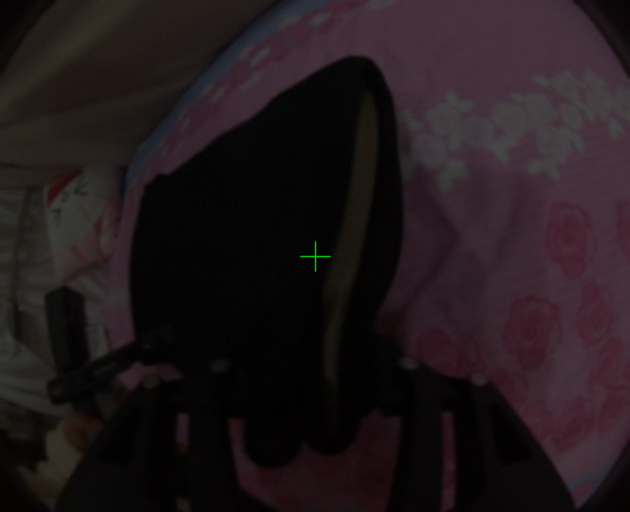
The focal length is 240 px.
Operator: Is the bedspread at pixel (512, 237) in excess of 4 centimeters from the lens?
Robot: yep
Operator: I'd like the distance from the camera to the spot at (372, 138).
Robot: 10.5 centimeters
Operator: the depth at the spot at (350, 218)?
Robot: 10.5 centimeters
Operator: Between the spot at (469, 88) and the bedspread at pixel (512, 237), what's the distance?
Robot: 9.6 centimeters
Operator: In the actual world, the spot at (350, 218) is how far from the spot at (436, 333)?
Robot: 6.9 centimeters
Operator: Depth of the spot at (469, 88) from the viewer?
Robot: 10.2 centimeters
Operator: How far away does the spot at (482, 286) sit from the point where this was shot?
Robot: 9.5 centimeters
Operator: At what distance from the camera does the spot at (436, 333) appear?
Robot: 10.5 centimeters
